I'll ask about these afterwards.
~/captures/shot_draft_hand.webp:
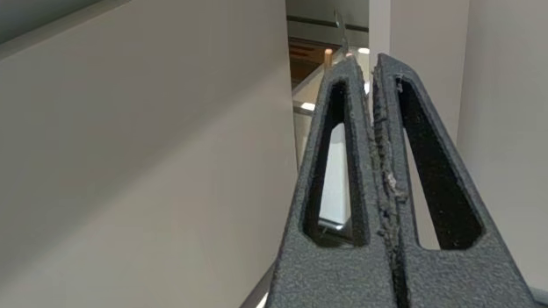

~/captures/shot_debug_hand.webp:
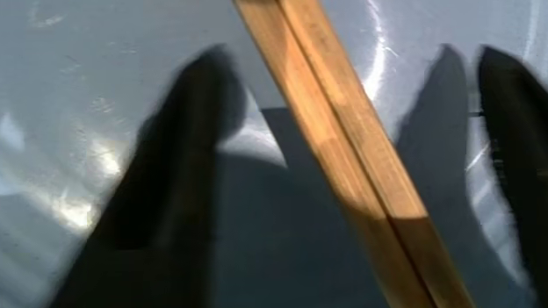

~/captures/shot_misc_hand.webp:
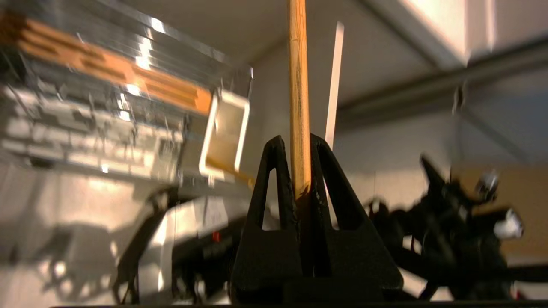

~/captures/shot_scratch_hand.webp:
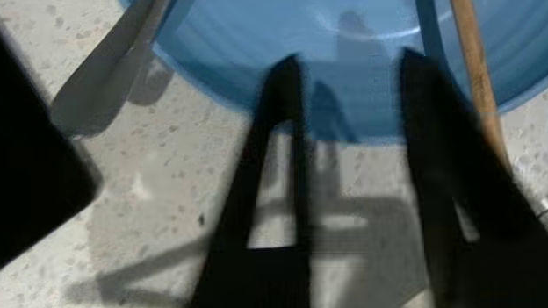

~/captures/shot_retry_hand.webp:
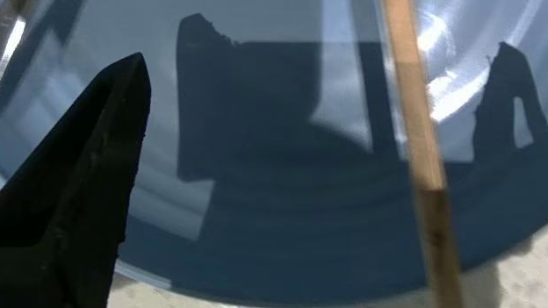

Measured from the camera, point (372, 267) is 14.2 cm away.
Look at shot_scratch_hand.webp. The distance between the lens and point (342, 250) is 22.7 cm.
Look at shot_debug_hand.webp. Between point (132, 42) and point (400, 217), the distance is 7.4 cm.
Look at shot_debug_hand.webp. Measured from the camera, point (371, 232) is 11.4 cm away.
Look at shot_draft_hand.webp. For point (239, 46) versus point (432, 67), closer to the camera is point (239, 46).
